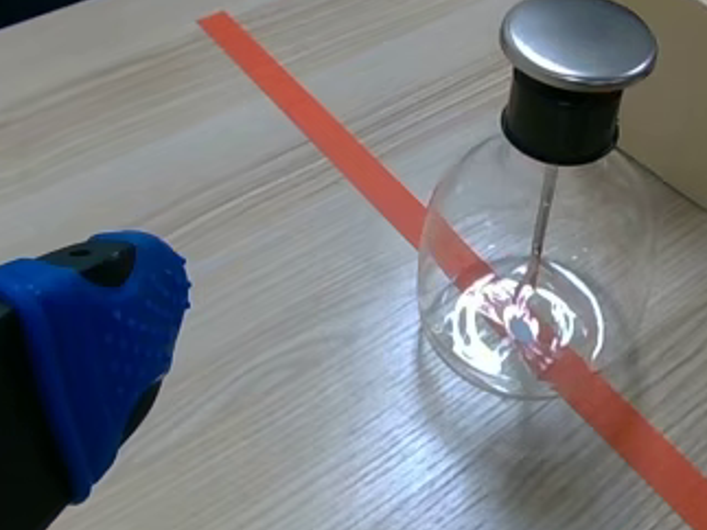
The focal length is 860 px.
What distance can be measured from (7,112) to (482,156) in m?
0.30

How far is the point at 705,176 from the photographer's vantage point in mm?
398

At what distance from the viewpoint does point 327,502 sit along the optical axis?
1.089 feet

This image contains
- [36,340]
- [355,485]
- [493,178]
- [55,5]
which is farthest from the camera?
[55,5]

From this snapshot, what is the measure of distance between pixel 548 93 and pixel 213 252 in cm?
20.5

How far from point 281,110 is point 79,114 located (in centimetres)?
10.9

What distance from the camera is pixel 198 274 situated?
40.7 cm

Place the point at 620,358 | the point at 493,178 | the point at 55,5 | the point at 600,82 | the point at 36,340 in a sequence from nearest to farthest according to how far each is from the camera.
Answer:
the point at 36,340, the point at 600,82, the point at 493,178, the point at 620,358, the point at 55,5

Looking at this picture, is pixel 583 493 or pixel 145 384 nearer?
pixel 145 384

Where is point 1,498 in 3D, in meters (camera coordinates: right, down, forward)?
(-0.033, 0.022, 0.088)

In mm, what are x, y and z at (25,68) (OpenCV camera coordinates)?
(-187, -113, 515)

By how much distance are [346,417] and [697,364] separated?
0.498 feet

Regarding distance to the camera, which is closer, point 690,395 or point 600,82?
point 600,82

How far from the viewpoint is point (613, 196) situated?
30.7cm

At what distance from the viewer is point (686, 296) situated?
38.2 centimetres

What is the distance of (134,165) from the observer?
457 millimetres

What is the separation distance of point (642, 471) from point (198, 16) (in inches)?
14.84

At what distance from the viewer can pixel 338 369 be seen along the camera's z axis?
1.212 feet

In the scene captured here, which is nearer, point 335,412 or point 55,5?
point 335,412

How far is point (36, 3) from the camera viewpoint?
1.889ft

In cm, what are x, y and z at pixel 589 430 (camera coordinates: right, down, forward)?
(9.6, 6.7, 34.3)

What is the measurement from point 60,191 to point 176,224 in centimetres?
6.6

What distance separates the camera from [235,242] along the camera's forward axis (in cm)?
41.9
